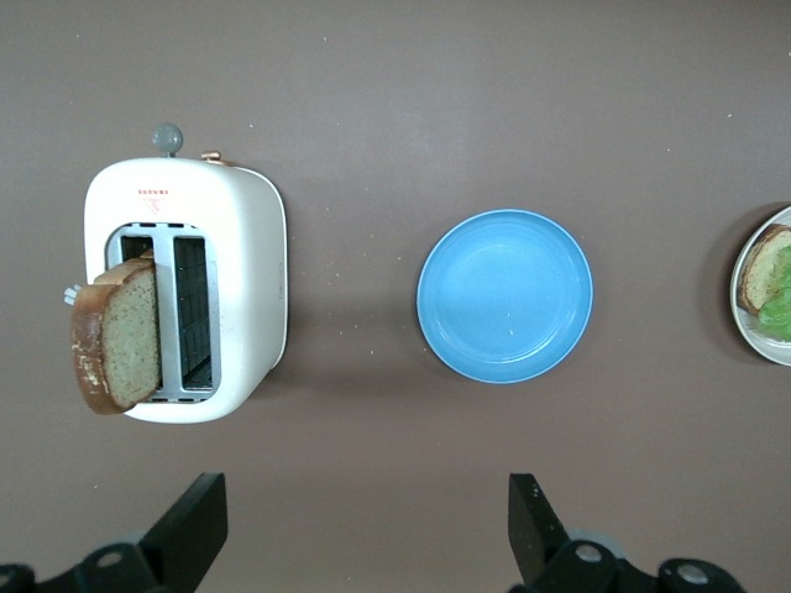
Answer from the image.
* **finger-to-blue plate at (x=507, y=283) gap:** 41.7 cm
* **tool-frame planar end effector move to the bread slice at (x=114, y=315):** left by 18.9 cm, then up by 3.8 cm
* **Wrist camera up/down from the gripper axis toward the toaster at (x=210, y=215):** up
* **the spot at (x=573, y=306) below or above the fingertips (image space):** above
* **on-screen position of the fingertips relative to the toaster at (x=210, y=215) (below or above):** below
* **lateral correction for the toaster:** left
